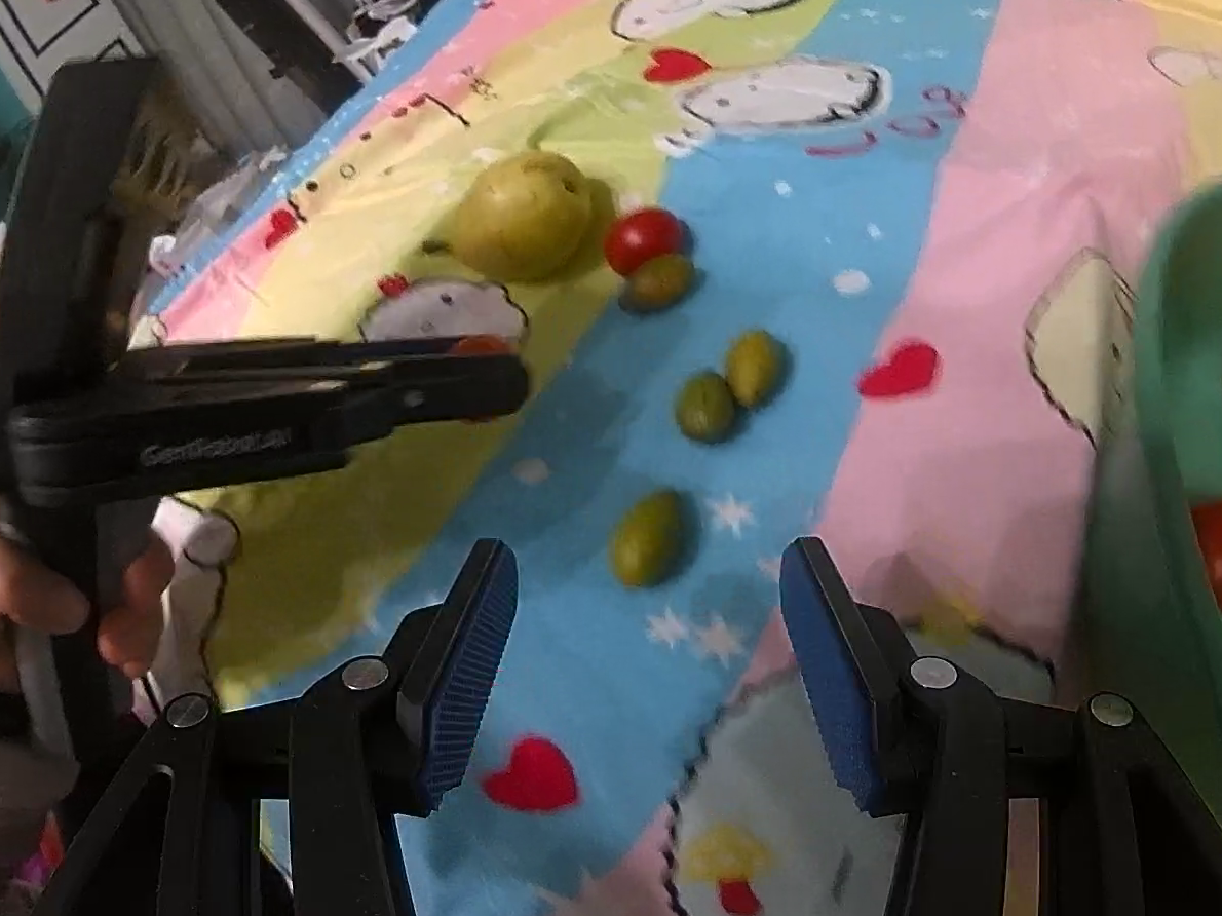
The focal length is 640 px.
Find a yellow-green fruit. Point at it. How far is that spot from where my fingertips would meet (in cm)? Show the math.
Where the fingertips would meet: at (655, 563), depth: about 12.9 cm
Yellow-green fruit: at (756, 359), depth: about 20.7 cm
Ahead = object depth - fingertip depth = 20.7 - 12.9 = 7.8 cm
Right of the fingertips: about 3.4 cm
Down from the fingertips: about -4.6 cm
Straight-line distance = sqrt(ahead^2 + right^2 + down^2) = sqrt(7.8^2 + 3.4^2 + (-4.6)^2) = 9.7 cm
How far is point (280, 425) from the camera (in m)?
0.116
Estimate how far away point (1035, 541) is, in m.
0.127
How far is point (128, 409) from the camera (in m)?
0.094
